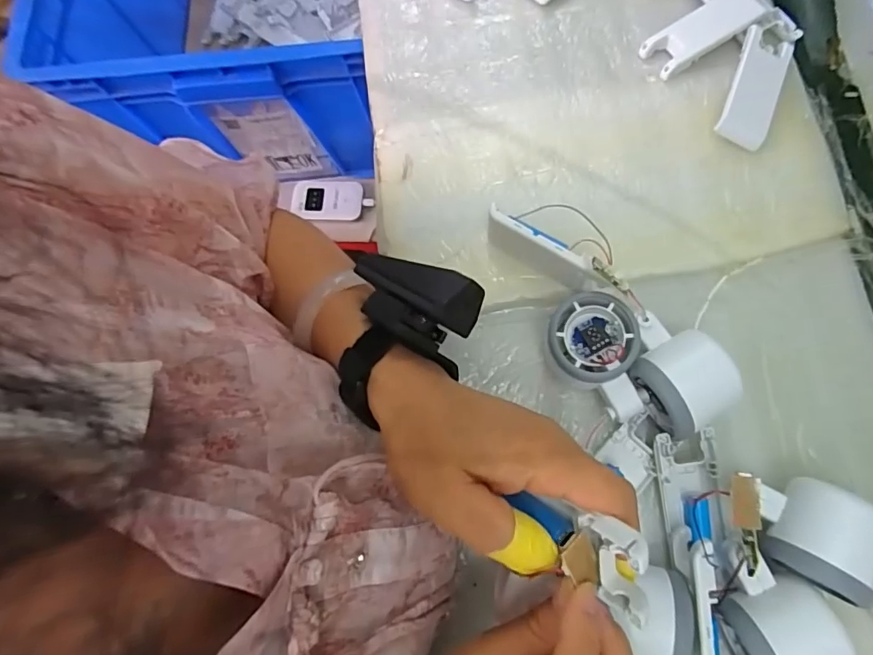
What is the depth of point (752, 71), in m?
0.409
